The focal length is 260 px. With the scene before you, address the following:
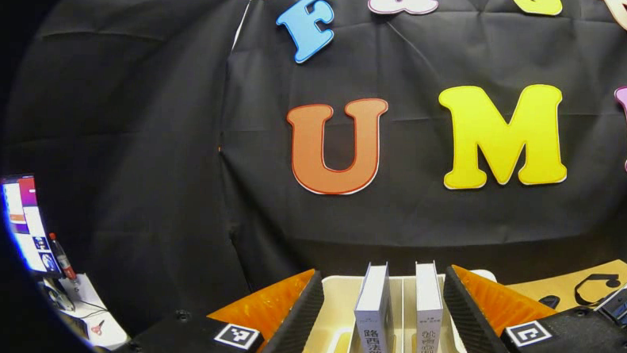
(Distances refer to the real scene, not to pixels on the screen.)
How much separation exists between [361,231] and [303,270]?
27.1 centimetres

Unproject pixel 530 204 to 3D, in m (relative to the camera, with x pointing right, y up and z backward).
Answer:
(0.504, -0.086, -0.429)

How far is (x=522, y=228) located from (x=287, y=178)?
2.128 ft

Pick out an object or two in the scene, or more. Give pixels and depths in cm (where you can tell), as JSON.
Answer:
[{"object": "white bookshelf", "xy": [339, 334], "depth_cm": 43.5}, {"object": "lit screen", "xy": [24, 223]}, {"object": "black cable", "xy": [580, 291]}]

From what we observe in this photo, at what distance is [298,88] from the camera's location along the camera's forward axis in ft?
2.275

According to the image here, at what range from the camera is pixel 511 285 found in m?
0.459

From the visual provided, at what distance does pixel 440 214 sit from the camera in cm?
54.1

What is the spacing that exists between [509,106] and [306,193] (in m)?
0.587

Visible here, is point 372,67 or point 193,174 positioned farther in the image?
point 193,174

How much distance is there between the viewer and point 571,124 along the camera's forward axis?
35.3 cm

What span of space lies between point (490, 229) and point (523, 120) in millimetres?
316

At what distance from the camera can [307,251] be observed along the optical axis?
2.377 ft

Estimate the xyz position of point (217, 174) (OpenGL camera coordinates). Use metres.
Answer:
(-0.317, 0.003, -0.783)

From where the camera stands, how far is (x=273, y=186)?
74.2cm

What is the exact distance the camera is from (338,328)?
44.7 cm

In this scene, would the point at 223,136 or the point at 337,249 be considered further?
the point at 223,136

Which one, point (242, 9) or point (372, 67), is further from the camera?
point (242, 9)

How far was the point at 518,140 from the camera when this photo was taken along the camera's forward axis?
43.1cm
